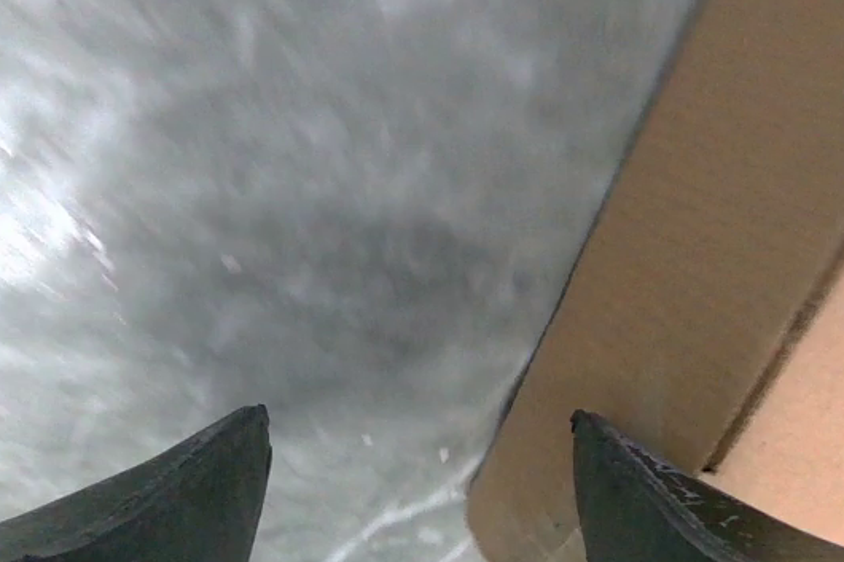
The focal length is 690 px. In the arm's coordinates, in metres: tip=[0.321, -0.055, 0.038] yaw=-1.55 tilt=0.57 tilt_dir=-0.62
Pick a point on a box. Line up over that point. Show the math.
Box: at (752, 182)
Going straight down, the gripper lands at: (386, 368)
Gap right in the picture: about 0.065 m
Gap up in the picture: about 0.051 m
Picture right, in the arm's axes = (cos(yaw), sin(yaw)) = (cos(-1.55), sin(-1.55)) = (0.021, -1.000)
Picture up, in the arm's axes = (-sin(yaw), cos(yaw)) = (1.000, 0.021)
Move = gap right * picture right + gap up * picture up = 0.065 * (0.021, -1.000) + 0.051 * (1.000, 0.021) = (0.052, -0.064) m
New position = tip + move = (0.321, -0.055) + (0.052, -0.064) = (0.373, -0.119) m
Length of the move = sqrt(0.052^2 + (-0.064)^2) = 0.082 m
Lined up to begin with (within 0.02 m)? 0.082 >= 0.02, so no
